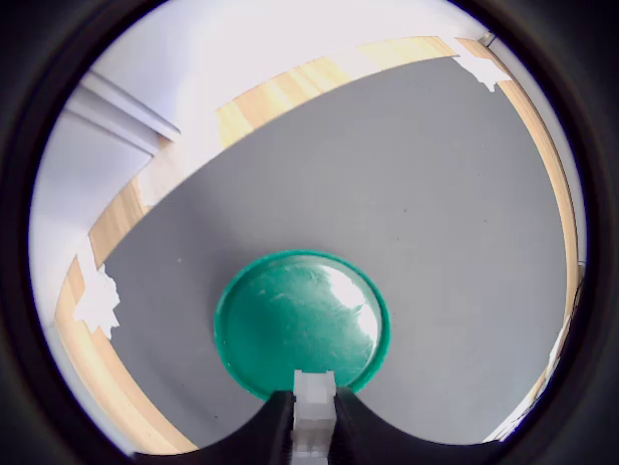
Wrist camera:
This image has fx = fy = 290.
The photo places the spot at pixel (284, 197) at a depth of 5 inches.
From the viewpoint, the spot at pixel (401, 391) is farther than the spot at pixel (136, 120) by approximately 1 inch.
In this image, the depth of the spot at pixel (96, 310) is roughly 5 inches.
